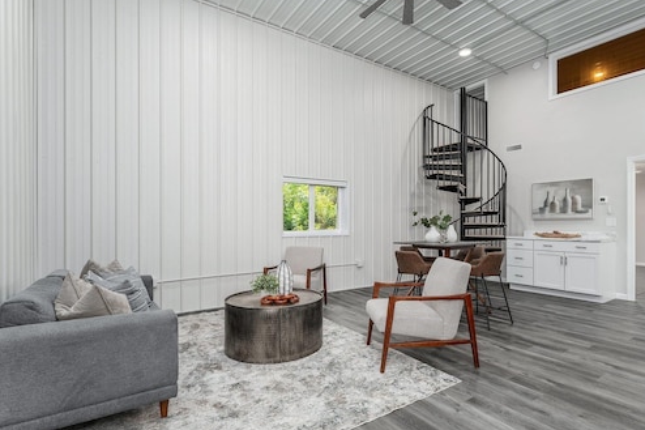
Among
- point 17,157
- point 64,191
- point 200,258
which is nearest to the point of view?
point 17,157

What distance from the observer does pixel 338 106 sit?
6.13 metres

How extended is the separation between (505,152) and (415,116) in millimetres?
2044

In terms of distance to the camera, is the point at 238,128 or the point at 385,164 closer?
the point at 238,128

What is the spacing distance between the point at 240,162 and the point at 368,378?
3.61 m

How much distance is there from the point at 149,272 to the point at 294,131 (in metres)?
2.95

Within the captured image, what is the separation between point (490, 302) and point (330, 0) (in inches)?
195

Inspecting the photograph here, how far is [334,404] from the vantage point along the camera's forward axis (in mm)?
2290

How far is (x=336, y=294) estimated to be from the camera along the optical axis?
585 centimetres

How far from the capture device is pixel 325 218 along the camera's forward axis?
6.16m

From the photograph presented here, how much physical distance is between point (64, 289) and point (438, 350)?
10.1 ft

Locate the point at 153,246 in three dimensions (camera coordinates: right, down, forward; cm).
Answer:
(-213, 41, 454)

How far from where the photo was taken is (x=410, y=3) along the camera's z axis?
3.86 meters

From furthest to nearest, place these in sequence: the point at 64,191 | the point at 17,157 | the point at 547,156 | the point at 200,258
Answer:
1. the point at 547,156
2. the point at 200,258
3. the point at 64,191
4. the point at 17,157

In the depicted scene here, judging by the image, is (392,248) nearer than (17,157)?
No

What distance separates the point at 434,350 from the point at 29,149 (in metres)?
4.54

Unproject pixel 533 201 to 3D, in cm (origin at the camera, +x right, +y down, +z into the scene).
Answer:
(415, -26, 622)

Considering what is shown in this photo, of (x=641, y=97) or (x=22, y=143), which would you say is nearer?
(x=22, y=143)

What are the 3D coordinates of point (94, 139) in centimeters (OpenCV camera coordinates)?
(-263, -88, 426)

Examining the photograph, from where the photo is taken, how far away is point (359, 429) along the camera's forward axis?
201 cm

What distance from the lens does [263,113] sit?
5356mm

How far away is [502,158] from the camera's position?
6879 mm

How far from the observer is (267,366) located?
295cm
